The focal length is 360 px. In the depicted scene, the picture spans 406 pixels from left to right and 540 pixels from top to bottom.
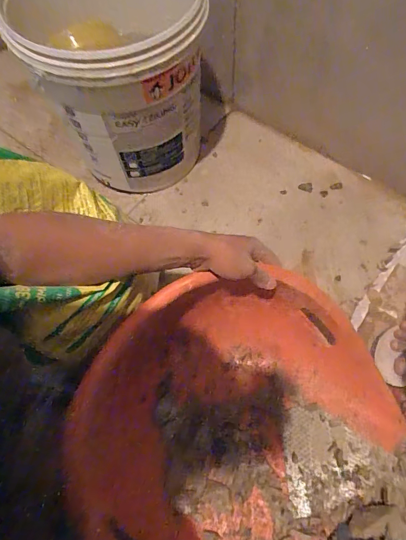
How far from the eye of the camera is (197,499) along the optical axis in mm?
534

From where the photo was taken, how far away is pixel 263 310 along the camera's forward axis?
1.941ft

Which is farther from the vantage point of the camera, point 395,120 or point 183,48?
point 395,120

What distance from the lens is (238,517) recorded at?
0.522 metres

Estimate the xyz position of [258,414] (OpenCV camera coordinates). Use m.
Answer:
(0.090, 0.232, 0.581)

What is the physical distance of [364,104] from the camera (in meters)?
0.644

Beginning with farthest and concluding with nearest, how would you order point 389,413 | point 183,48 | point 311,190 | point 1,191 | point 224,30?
point 311,190, point 224,30, point 389,413, point 183,48, point 1,191

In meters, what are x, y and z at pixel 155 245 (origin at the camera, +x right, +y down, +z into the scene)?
(-0.058, -0.031, 0.437)

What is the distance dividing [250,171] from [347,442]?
546 mm

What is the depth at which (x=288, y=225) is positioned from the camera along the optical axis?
0.743 metres

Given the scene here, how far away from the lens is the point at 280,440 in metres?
0.560

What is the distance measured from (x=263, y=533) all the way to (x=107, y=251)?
1.474 ft

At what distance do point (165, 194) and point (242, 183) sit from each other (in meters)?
0.170

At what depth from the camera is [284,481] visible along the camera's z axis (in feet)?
1.749

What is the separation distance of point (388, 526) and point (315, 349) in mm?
244

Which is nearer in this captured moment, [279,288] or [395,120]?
[279,288]

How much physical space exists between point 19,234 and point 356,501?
57.5 centimetres

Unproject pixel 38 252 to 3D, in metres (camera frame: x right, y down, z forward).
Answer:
(-0.184, -0.020, 0.405)

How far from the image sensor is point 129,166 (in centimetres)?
67.8

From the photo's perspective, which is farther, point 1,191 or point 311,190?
point 311,190

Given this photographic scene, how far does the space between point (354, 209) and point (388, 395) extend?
0.377 m

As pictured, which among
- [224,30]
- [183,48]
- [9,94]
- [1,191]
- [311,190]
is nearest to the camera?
[1,191]

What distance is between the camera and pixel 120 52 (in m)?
0.455
